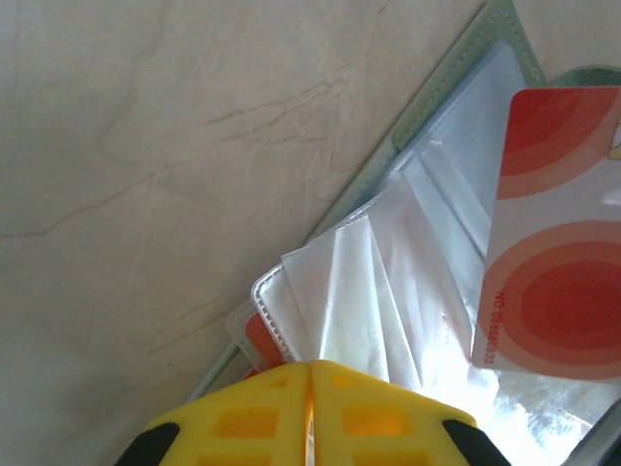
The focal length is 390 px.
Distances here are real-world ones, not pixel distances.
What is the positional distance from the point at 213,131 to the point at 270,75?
0.059ft

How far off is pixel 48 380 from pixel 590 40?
0.199m

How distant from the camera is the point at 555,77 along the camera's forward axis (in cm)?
14.0

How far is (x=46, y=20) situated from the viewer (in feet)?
0.204

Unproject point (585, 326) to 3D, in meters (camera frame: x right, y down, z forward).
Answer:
(0.076, 0.026, 0.108)

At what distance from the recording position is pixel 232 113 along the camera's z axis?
81 millimetres

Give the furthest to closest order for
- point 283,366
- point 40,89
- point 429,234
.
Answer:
point 429,234
point 283,366
point 40,89

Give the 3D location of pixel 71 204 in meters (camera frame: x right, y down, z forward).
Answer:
(-0.043, -0.005, 0.069)

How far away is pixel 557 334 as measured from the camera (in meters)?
0.111

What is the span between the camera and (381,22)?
96 millimetres

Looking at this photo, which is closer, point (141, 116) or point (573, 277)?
point (141, 116)

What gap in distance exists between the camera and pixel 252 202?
87 mm

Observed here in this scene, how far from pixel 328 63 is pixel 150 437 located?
3.27 inches

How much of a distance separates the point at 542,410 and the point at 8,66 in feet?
0.776

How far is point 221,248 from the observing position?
86mm

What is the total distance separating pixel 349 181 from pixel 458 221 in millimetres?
43

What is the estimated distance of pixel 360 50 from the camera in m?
0.095

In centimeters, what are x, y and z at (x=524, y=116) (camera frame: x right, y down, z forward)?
(5.1, -2.8, 9.4)

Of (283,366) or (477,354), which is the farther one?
(477,354)

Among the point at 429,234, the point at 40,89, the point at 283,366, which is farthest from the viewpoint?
the point at 429,234

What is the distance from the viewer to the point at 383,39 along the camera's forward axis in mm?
98

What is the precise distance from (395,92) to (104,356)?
92 mm

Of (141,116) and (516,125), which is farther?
(516,125)
